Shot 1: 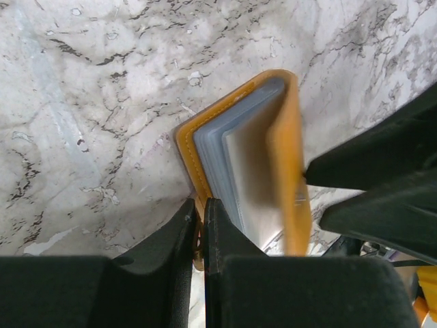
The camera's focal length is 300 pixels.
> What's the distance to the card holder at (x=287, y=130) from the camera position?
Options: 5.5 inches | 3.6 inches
5.5 inches
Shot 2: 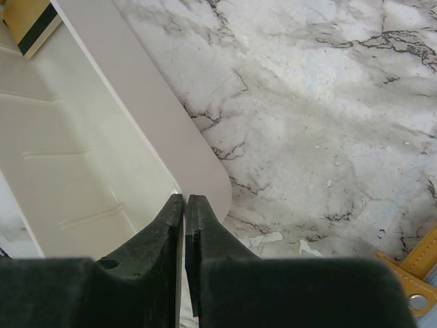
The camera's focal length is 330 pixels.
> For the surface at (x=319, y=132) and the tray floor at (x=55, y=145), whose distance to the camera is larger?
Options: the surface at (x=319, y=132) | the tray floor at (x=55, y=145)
the tray floor at (x=55, y=145)
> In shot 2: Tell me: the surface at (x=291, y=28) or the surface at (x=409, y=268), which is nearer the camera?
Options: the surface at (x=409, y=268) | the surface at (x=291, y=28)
the surface at (x=409, y=268)
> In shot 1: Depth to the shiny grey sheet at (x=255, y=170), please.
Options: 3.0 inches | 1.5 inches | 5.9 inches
5.9 inches
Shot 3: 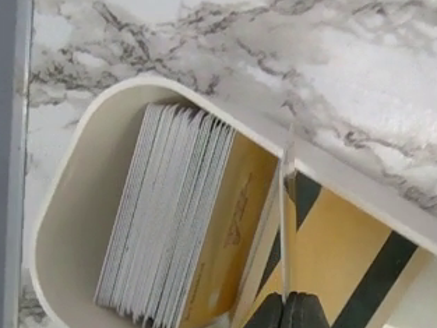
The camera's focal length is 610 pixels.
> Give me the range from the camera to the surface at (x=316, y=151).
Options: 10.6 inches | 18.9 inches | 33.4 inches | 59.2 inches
10.6 inches
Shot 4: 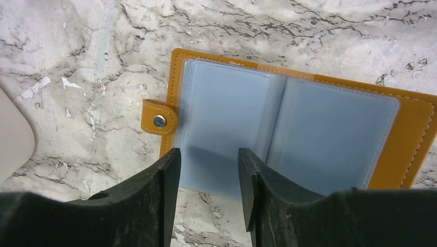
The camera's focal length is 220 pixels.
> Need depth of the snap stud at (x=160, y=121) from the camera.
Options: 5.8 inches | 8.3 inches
5.8 inches
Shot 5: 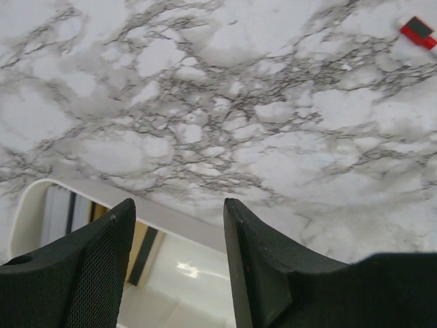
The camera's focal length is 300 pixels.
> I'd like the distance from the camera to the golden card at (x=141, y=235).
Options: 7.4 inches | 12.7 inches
12.7 inches
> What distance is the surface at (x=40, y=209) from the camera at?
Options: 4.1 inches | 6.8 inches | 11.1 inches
11.1 inches
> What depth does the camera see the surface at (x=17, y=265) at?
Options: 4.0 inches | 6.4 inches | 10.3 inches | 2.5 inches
2.5 inches
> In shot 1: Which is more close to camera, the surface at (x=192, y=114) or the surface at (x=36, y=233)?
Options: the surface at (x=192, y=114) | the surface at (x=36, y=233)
the surface at (x=36, y=233)
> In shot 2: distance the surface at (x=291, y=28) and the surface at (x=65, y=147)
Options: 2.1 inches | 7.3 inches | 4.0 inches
7.3 inches
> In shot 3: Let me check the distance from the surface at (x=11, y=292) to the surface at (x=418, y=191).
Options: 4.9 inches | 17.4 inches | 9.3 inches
9.3 inches
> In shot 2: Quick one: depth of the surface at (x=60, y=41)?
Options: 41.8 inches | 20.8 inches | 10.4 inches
10.4 inches
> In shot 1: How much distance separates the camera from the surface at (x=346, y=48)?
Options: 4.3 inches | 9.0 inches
9.0 inches
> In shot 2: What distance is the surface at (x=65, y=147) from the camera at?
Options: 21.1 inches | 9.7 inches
9.7 inches
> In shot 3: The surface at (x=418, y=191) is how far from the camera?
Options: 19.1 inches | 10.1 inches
10.1 inches
